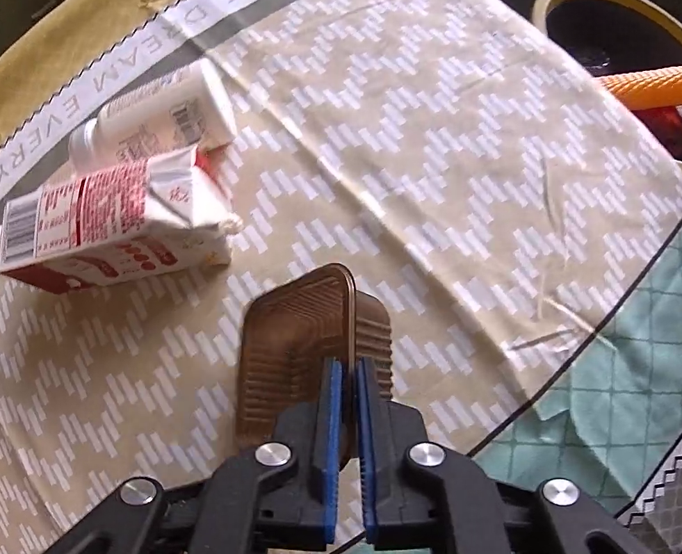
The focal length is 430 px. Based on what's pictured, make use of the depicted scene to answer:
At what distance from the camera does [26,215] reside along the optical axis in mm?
158

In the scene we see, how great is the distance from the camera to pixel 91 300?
20.1 centimetres

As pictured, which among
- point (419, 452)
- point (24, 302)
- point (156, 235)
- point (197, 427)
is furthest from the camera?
point (24, 302)

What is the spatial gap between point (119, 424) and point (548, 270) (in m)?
0.22

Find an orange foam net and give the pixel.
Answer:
(660, 85)

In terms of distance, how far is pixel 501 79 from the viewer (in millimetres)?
217

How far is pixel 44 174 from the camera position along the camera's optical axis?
225 millimetres

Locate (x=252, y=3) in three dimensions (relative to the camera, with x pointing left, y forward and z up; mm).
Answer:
(61, 246, 187)

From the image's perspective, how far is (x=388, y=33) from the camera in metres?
0.23

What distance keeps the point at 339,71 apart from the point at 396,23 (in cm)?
5.4

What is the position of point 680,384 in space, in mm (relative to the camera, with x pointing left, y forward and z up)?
(-178, 167, -58)

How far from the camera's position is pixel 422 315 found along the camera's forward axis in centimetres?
18.8

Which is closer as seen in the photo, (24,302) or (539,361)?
(539,361)

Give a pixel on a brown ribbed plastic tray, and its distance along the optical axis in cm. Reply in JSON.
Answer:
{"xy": [306, 347], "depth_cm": 14.8}

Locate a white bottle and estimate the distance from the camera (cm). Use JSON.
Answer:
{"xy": [156, 117], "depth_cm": 17.6}

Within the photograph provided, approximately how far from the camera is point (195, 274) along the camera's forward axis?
7.87 inches

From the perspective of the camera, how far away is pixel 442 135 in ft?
0.69

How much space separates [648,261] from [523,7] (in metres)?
0.73

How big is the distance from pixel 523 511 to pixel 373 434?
35mm

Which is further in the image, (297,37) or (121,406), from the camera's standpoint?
(297,37)
